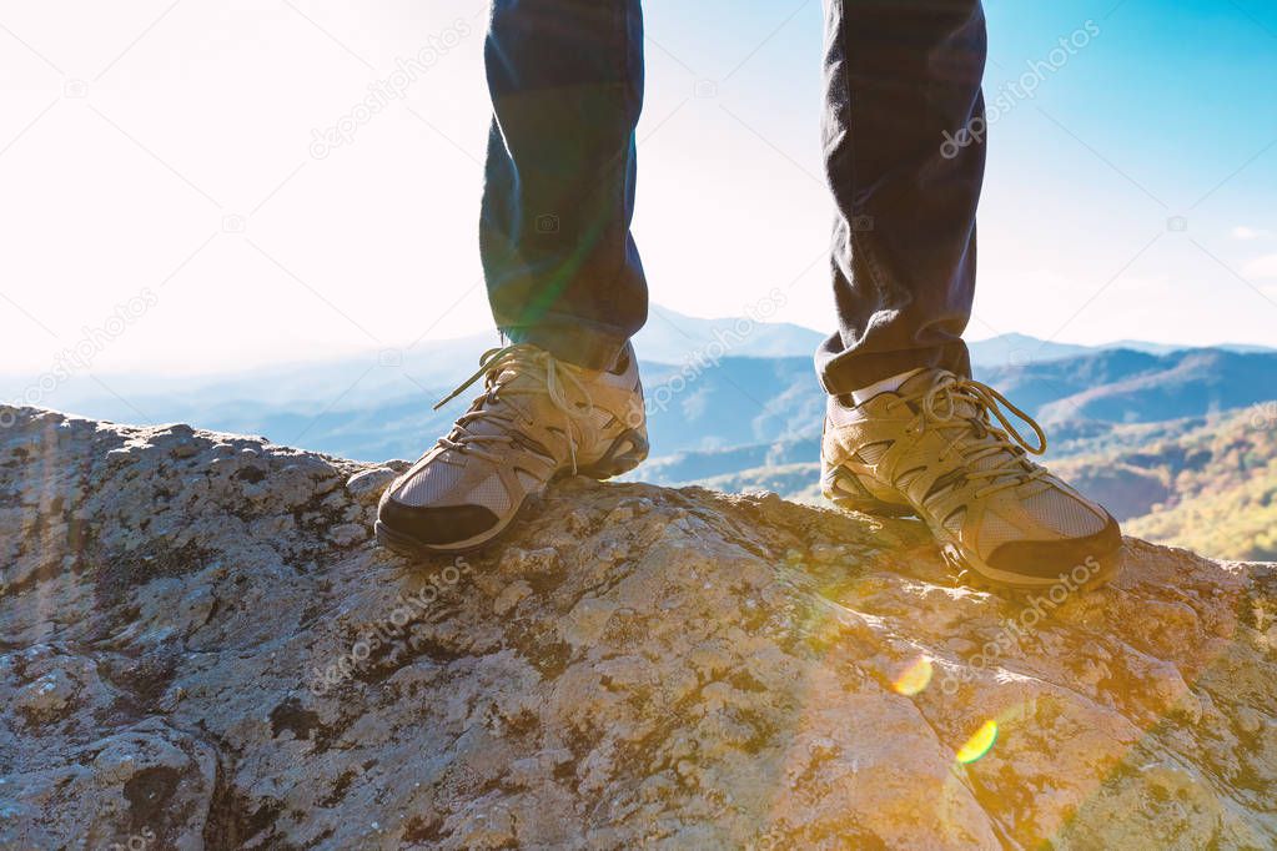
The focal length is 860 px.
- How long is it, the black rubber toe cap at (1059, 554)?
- ~0.100 metres
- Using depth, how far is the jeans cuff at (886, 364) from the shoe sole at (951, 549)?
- ~0.167 metres
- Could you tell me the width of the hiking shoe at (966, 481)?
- ~0.130 metres
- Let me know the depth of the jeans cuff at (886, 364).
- ~0.759 metres
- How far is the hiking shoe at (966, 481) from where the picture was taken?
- ~0.711 metres
